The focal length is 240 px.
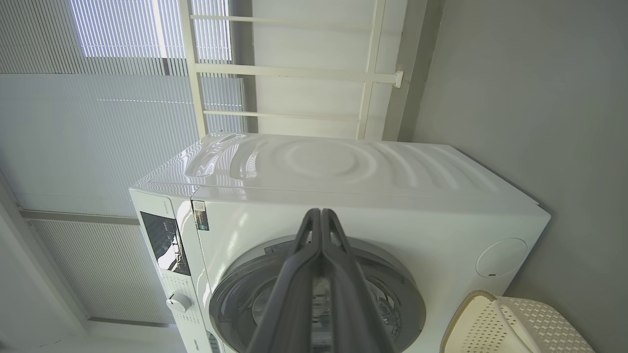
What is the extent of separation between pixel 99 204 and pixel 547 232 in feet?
5.681

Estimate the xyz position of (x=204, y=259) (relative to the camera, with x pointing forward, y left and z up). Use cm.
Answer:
(45.4, 20.8, -16.4)

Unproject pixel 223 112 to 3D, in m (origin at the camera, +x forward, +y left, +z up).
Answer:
(0.991, 0.374, 0.253)

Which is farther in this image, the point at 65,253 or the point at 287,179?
the point at 65,253

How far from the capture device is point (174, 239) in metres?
0.433

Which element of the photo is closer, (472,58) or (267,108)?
(472,58)

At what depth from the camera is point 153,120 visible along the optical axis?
1.042 meters

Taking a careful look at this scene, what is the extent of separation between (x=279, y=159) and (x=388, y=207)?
0.245 meters

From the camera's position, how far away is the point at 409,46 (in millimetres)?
880

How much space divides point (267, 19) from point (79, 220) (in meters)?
1.416

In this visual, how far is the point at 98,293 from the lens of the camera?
1498mm

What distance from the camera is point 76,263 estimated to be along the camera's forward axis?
138.4 cm

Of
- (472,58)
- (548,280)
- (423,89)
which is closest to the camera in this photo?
(548,280)

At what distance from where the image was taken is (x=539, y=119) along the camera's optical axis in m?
0.446

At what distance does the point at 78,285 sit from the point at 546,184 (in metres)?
2.315

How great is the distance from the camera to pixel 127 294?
1.509 m

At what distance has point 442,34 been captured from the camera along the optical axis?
781mm

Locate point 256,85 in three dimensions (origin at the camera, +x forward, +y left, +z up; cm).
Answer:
(97.1, 23.2, 35.6)

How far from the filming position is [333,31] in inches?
35.38

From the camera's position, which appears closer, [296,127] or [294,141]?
[294,141]

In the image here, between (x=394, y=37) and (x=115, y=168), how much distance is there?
137.8 cm

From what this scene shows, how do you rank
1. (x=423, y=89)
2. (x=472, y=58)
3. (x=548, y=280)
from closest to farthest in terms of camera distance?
(x=548, y=280) → (x=472, y=58) → (x=423, y=89)

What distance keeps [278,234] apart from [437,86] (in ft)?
2.411
